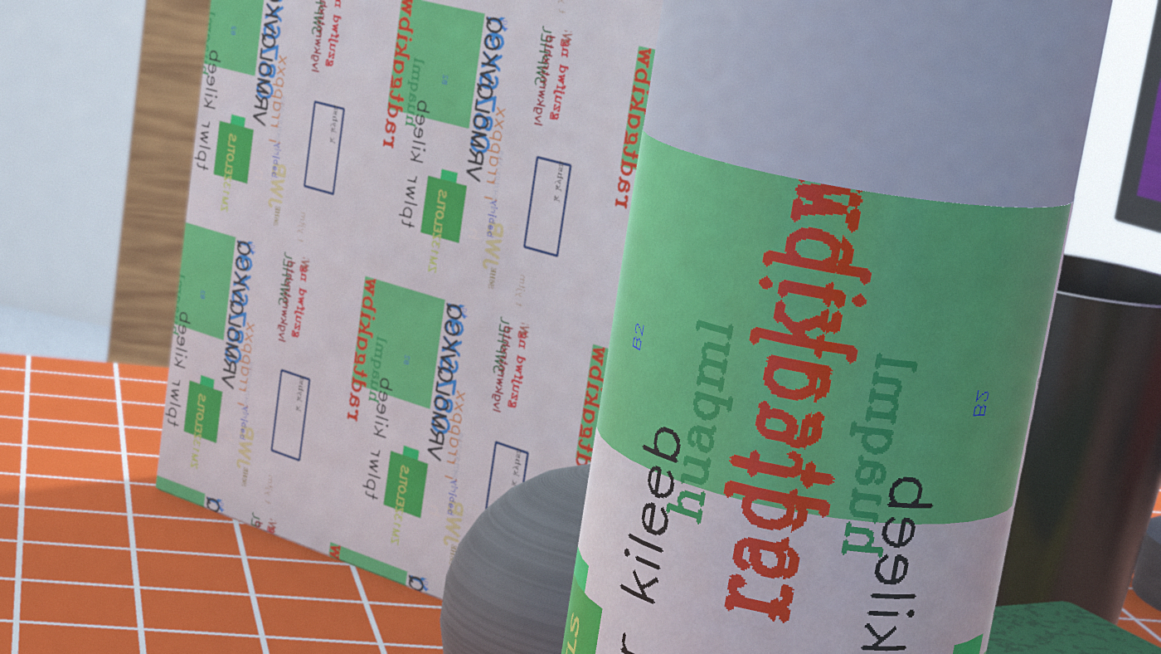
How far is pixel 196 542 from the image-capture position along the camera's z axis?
0.615m

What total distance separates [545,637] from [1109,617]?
0.178 m

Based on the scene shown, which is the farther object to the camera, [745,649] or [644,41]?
[644,41]

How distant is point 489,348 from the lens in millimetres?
581

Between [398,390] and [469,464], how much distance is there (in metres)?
0.029

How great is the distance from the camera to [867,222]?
1.204 feet

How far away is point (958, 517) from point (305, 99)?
27.8 centimetres

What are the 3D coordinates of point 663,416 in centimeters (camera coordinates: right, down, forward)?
(1.4, 1.5, 38.6)

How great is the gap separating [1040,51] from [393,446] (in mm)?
275

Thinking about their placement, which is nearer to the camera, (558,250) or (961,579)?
(961,579)

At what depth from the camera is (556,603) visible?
0.469 metres

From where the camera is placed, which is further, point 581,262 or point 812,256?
point 581,262

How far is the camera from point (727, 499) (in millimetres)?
380

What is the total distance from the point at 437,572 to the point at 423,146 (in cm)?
11.0

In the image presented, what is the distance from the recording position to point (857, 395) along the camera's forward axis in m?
0.373

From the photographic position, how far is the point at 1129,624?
66.6 centimetres

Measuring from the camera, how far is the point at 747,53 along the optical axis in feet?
1.214

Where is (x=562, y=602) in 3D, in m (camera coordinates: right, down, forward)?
(-0.004, 0.056, 0.469)

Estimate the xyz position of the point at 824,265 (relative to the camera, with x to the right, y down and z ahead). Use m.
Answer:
(0.039, -0.010, 0.369)

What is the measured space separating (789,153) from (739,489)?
5.6 cm

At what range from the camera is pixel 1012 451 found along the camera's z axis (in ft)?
1.290
